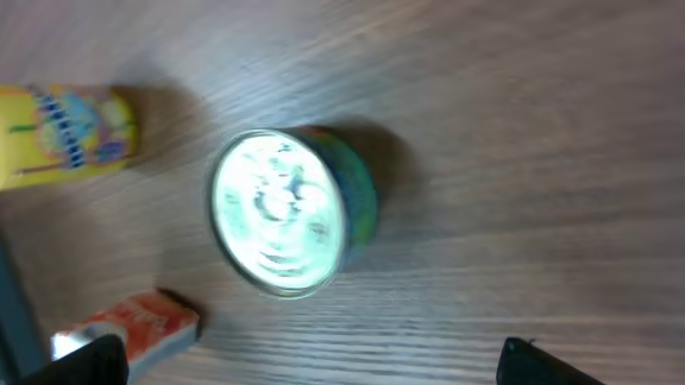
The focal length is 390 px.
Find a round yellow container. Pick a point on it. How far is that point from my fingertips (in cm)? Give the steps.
Where the fingertips would meet: pixel (311, 354), depth ≈ 9.5 cm
Round yellow container: pixel (37, 134), depth ≈ 20.1 cm
Forward = object depth - fingertip depth = 20.1 - 9.5 = 10.6 cm
Right of the fingertips ≈ -14.5 cm
Down from the fingertips ≈ -7.6 cm
Straight-line distance = √(forward² + right² + down²) = √(10.6² + (-14.5)² + (-7.6)²) = 19.5 cm
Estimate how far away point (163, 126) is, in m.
0.240
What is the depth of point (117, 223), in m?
0.298
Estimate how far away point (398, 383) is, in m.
0.190
